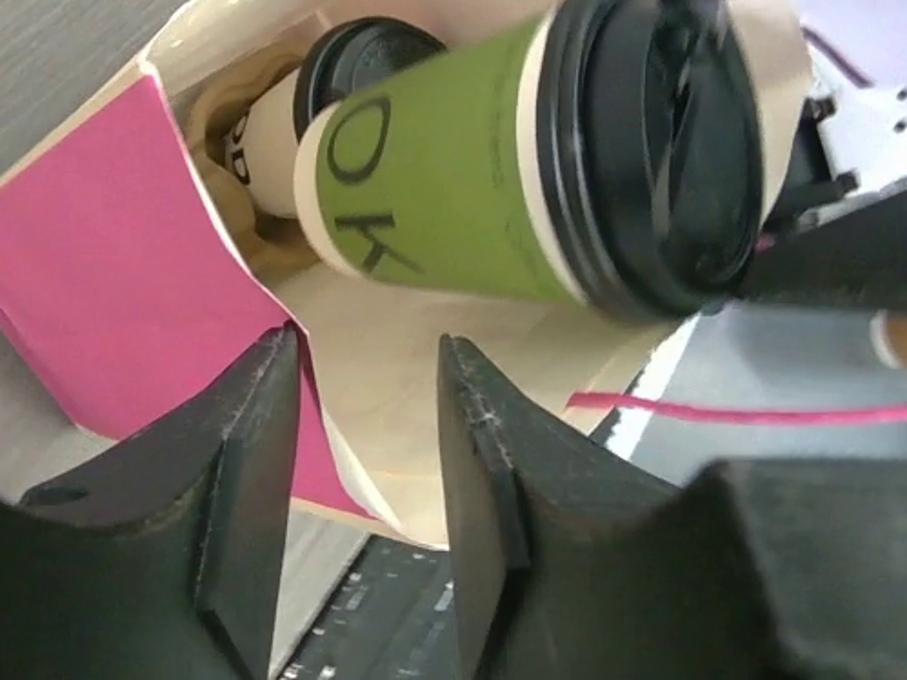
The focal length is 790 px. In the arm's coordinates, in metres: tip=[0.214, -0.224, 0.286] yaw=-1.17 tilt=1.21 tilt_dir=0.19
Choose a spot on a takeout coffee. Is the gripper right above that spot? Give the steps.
Takeout coffee: pixel (535, 171)
Where the gripper would land: (99, 421)
Offset right in the image ≈ 0.036 m
Offset up in the image ≈ 0.038 m
Image right, in the arm's axes = (cos(yaw), sin(yaw)) = (cos(-1.17), sin(-1.17)) = (0.390, -0.921)
Image up, in the arm's axes = (-sin(yaw), cos(yaw)) = (0.921, 0.390)
Move = offset right · image right + offset up · image up = 0.036 · (0.390, -0.921) + 0.038 · (0.921, 0.390) = (0.049, -0.018) m
Target = tip + move = (0.214, -0.224) + (0.049, -0.018) = (0.263, -0.242) m
Distance to move = √(0.049² + (-0.018)²) = 0.052 m
Lined up (within 0.02 m)? 0.052 ≥ 0.02, so no
